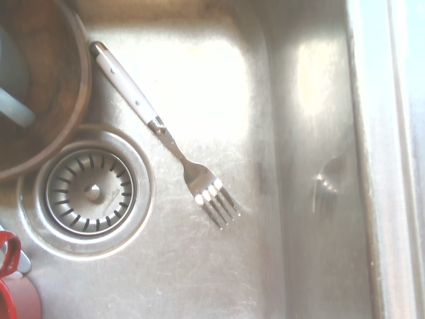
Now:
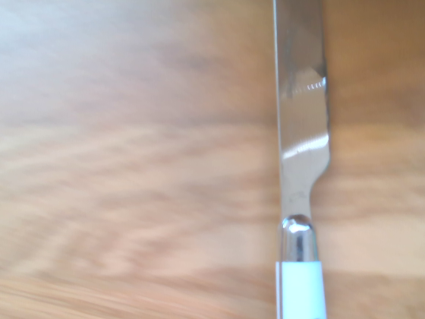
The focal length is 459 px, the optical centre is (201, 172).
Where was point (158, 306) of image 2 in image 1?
out of view
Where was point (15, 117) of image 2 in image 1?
out of view
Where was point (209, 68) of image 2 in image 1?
out of view
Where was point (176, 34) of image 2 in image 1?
out of view
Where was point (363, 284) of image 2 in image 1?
out of view
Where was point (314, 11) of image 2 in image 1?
out of view
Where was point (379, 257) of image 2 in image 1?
out of view
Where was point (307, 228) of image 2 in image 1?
out of view
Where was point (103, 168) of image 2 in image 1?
out of view
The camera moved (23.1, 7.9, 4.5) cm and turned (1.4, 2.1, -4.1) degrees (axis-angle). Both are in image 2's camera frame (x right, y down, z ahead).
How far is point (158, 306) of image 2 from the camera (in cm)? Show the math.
In image 1: out of view, so can't triangulate
Depth ≈ 15.6 cm
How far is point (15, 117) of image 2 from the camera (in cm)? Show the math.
In image 1: out of view, so can't triangulate
Depth ≈ 15.8 cm
